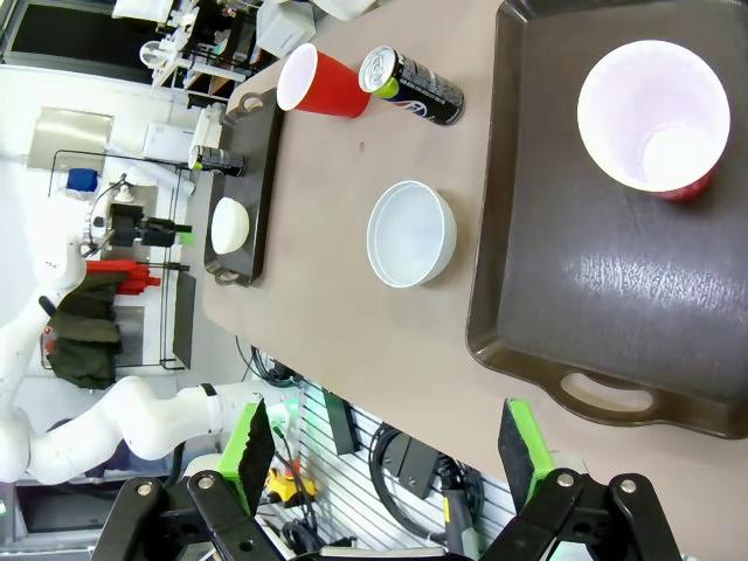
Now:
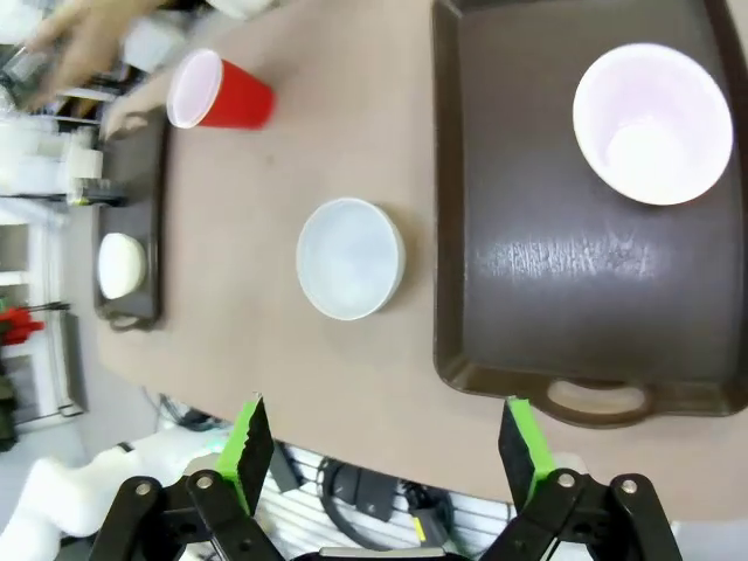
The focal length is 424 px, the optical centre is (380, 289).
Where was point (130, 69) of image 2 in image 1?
[261, 53]
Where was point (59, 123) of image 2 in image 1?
[189, 96]
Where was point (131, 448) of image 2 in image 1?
[213, 392]
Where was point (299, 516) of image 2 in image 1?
[350, 480]
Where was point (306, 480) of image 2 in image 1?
[362, 447]
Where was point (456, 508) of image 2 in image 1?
[486, 497]
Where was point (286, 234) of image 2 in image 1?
[367, 211]
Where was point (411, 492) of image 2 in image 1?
[447, 472]
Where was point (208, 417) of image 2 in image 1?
[290, 375]
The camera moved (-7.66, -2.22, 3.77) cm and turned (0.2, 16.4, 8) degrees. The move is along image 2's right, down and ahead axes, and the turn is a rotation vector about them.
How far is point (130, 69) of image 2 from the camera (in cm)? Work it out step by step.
In image 1: (261, 53)
Lens distortion: too large to triangulate
Depth ≈ 233.3 cm
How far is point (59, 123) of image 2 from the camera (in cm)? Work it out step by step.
In image 1: (189, 96)
Lens distortion: too large to triangulate
Depth ≈ 261.3 cm
